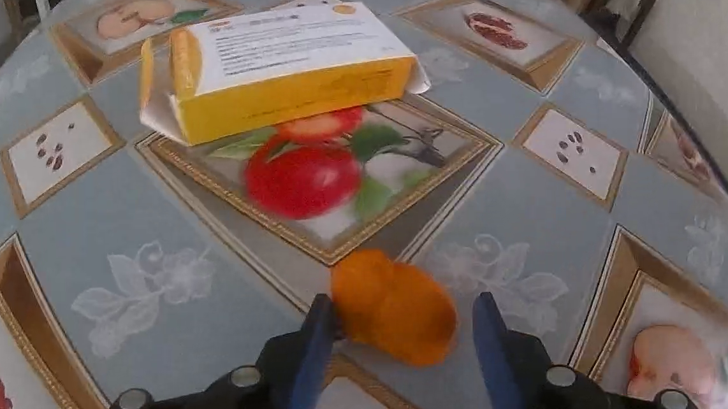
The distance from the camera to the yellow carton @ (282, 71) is 15.9 centimeters.
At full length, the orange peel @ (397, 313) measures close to 4.3 centimeters.
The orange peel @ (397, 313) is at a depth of 11.4 centimeters.
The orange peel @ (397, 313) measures 2.9 centimeters across.
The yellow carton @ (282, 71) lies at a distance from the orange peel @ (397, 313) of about 11.4 centimeters.
